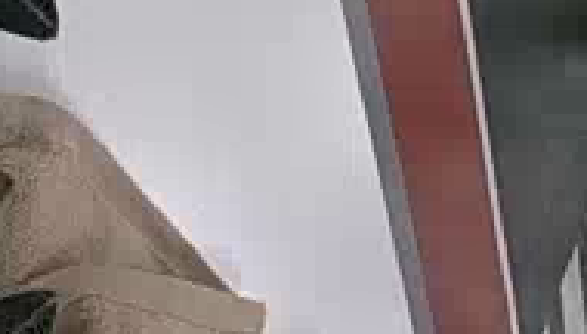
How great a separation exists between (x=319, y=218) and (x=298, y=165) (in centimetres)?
3.9

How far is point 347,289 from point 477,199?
8.814 feet

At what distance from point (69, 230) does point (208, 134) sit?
0.304 feet

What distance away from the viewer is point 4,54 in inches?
9.65

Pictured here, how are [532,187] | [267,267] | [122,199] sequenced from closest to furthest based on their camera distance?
[122,199] < [267,267] < [532,187]

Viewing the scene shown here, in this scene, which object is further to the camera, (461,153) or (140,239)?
(461,153)

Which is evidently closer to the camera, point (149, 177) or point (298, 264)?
point (149, 177)

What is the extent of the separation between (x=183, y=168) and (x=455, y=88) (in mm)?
2607

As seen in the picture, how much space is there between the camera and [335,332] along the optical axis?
41.7 centimetres

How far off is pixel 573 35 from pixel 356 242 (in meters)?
4.823

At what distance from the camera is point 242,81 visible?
346mm

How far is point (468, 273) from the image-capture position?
113.41 inches

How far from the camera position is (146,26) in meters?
0.294

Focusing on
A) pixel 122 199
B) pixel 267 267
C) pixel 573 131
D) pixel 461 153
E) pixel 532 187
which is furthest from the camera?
pixel 573 131

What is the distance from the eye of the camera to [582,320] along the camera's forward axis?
15.760 feet

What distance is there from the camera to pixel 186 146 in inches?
12.33

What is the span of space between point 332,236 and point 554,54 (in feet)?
13.969

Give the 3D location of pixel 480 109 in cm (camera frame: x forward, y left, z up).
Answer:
(306.2, -85.9, 26.3)

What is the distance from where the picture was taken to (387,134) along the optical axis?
2254 mm

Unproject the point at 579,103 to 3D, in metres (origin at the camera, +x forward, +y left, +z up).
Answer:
(4.906, -2.114, 0.469)

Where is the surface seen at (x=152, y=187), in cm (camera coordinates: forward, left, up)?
(29.7, 6.2, -0.9)

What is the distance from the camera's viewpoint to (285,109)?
14.78 inches

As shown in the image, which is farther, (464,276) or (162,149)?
(464,276)
